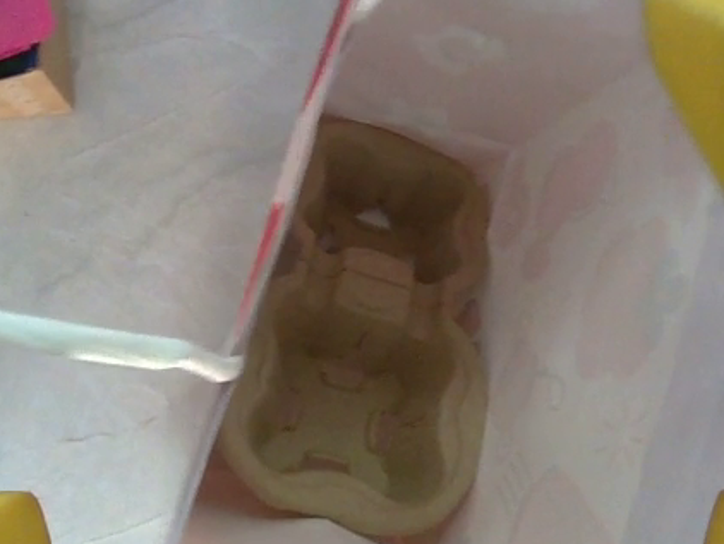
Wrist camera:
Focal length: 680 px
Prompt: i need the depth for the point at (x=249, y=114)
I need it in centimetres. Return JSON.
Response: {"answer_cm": 39.1}

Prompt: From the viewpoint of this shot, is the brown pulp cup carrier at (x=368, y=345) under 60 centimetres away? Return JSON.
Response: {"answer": true}

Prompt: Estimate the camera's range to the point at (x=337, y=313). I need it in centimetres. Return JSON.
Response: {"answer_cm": 30.2}

